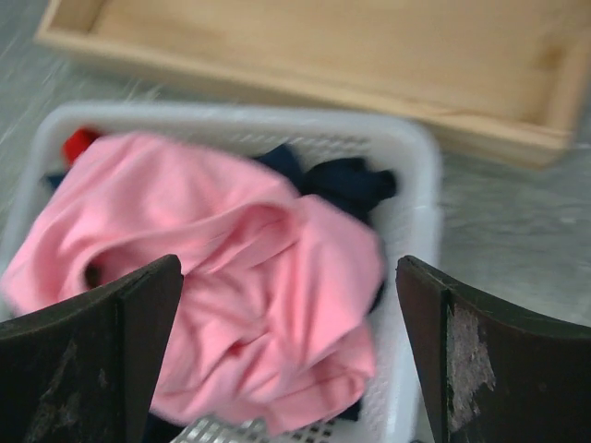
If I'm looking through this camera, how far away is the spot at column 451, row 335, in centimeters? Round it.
10

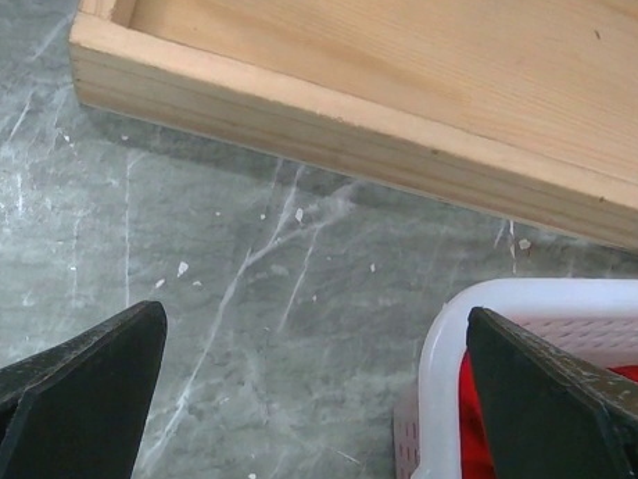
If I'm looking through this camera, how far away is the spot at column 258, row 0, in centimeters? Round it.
31

